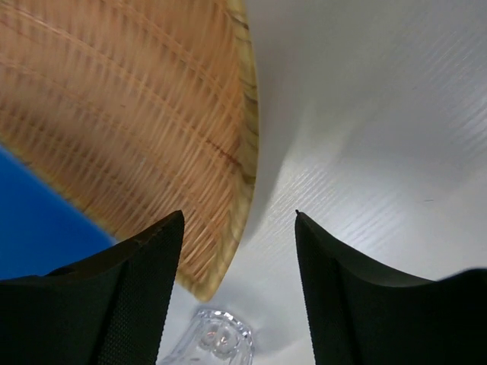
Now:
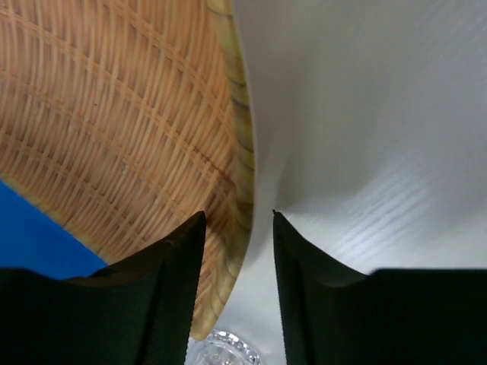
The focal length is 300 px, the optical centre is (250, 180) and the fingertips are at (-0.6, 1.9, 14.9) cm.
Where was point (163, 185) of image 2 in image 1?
[177, 173]
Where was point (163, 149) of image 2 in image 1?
[179, 142]
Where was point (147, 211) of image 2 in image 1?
[160, 195]
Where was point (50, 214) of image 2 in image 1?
[71, 200]
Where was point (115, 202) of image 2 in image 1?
[131, 190]
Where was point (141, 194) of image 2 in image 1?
[156, 181]
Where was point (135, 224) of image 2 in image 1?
[148, 208]
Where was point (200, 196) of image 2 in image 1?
[209, 179]
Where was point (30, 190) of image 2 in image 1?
[56, 179]
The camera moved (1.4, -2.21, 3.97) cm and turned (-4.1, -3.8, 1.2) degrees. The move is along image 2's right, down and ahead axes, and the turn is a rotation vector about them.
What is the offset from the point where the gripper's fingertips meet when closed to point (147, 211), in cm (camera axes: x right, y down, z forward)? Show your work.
In image 1: (160, 195)
Lens distortion: small
Without the rotation = (160, 195) rotated by (4.1, 3.8, -1.2) degrees = (181, 175)
Shift in y = 175 - 211 = -36 px
Pixels from centre = 175 - 180 = -5 px
Depth = (focal length × move down - pixels from centre × move ahead) / shift = (300 × (-2.21) - (-5) × 3.97) / (-36) = (-663 - (-19.85)) / (-36) = -643.15 / (-36) = 17.9 cm
Right of the camera = (x - centre x) × depth / focal length = (147 - 250) × 17.9 / 300 = -6.1 cm
Down from the camera = (y - centre y) × depth / focal length = (211 - 180) × 17.9 / 300 = 1.8 cm
Offset = (right, down, depth) - fingertips = (-6.1, 1.8, 17.9) - (-0.6, 1.9, 14.9) = (-5.5, -0.1, 3.0) cm
Between the fingers? no
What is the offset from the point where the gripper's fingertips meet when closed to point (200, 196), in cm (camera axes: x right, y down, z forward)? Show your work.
In image 1: (209, 179)
Lens distortion: small
Without the rotation = (209, 179) rotated by (4.1, 3.8, -1.2) degrees = (229, 158)
Shift in y = 158 - 196 = -38 px
Pixels from centre = 158 - 180 = -22 px
Depth = (focal length × move down - pixels from centre × move ahead) / shift = (300 × (-2.21) - (-22) × 3.97) / (-38) = (-663 - (-87.34)) / (-38) = -575.66 / (-38) = 15.1 cm
Right of the camera = (x - centre x) × depth / focal length = (200 - 250) × 15.1 / 300 = -2.5 cm
Down from the camera = (y - centre y) × depth / focal length = (196 - 180) × 15.1 / 300 = 0.8 cm
Offset = (right, down, depth) - fingertips = (-2.5, 0.8, 15.1) - (-0.6, 1.9, 14.9) = (-1.9, -1.1, 0.2) cm
Between the fingers? maybe
